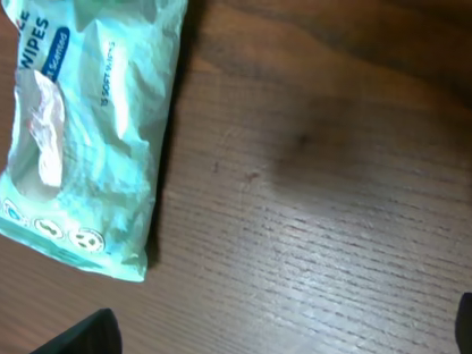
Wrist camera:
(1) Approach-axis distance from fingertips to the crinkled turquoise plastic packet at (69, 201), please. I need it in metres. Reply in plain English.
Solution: Along the tool axis, the crinkled turquoise plastic packet at (69, 201) sits beyond the tool tip by 0.049 metres.
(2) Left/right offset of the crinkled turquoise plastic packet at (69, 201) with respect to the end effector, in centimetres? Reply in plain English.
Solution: The lateral offset of the crinkled turquoise plastic packet at (69, 201) from the gripper fingertips is 7.7 centimetres to the left.
